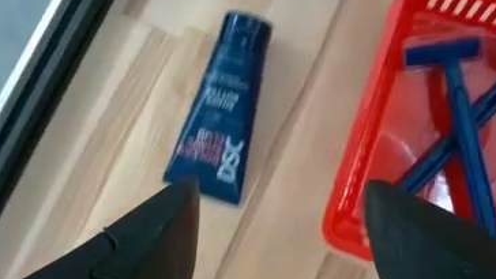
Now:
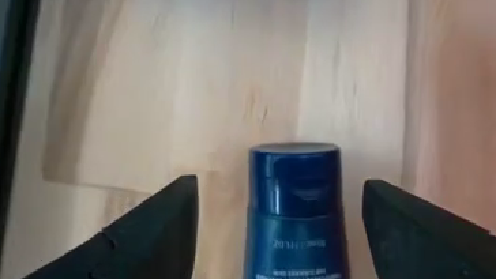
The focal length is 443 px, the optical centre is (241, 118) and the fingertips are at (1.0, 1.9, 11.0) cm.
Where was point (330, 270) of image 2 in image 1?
[244, 81]
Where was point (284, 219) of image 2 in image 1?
[229, 46]
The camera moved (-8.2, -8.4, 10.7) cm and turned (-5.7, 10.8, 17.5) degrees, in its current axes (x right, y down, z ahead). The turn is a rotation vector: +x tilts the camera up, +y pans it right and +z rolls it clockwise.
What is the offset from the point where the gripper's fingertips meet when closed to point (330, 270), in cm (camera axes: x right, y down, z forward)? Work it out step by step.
Same point in image 1: (244, 81)
Lens distortion: small
Without the rotation = (244, 81) rotated by (5.7, -10.8, -17.5) degrees = (142, 49)
Disparity in y = 49 - 270 = -221 px
Pixels from centre = 49 - 118 = -69 px
Depth = (focal length * move down - pixels from centre * move ahead) / disparity = (443 * (-8.4) - (-69) * 10.7) / (-221) = (-3721.2 - (-738.3)) / (-221) = -2982.9 / (-221) = 13.5 cm
Right of the camera = (x - centre x) * depth / focal length = (330 - 241) * 13.5 / 443 = 2.7 cm
Down from the camera = (y - centre y) * depth / focal length = (270 - 118) * 13.5 / 443 = 4.6 cm
From the fingertips = (right, down, depth) - fingertips = (2.7, 4.6, 13.5) - (1.0, 1.9, 11.0) = (1.7, 2.7, 2.5) cm
Would the fingertips close on that exact spot? no
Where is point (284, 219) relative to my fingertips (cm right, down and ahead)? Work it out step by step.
Same point in image 1: (229, 46)
Lens distortion: small
Without the rotation = (229, 46) rotated by (5.7, -10.8, -17.5) degrees = (115, 18)
Disparity in y = 18 - 219 = -201 px
Pixels from centre = 18 - 118 = -100 px
Depth = (focal length * move down - pixels from centre * move ahead) / disparity = (443 * (-8.4) - (-100) * 10.7) / (-201) = (-3721.2 - (-1070)) / (-201) = -2651.2 / (-201) = 13.2 cm
Right of the camera = (x - centre x) * depth / focal length = (284 - 241) * 13.2 / 443 = 1.3 cm
Down from the camera = (y - centre y) * depth / focal length = (219 - 118) * 13.2 / 443 = 3.0 cm
From the fingertips = (right, down, depth) - fingertips = (1.3, 3.0, 13.2) - (1.0, 1.9, 11.0) = (0.3, 1.1, 2.2) cm
Would the fingertips close on that exact spot? no
